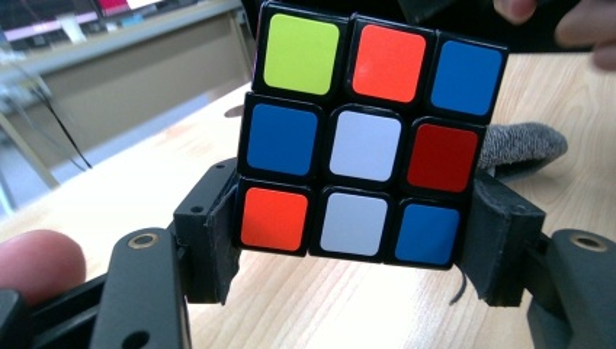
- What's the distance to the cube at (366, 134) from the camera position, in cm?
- 8.1 centimeters
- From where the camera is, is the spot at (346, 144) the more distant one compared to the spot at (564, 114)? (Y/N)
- N
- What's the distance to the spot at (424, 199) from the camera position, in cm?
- 8.5 centimeters
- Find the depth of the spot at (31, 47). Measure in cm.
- 128.5 centimeters
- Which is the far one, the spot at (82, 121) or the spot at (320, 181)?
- the spot at (82, 121)
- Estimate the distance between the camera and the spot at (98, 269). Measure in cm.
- 25.0 centimeters
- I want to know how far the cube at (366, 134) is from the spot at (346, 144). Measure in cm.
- 0.6 centimeters
